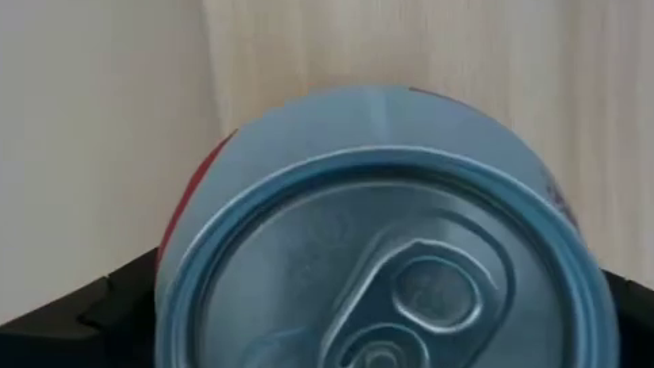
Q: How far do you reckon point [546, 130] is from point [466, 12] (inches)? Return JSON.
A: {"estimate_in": 1.8}
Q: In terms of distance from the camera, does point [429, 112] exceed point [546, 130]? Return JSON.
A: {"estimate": false}
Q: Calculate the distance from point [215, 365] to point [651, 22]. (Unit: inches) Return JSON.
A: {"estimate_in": 6.0}
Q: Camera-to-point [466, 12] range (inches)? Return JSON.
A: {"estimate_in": 5.3}
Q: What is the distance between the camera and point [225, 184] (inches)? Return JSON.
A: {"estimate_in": 2.8}
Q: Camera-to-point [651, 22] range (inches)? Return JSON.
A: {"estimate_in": 5.2}
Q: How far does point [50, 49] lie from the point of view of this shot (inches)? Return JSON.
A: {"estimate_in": 7.3}
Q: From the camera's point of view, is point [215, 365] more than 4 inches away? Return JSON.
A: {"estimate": false}
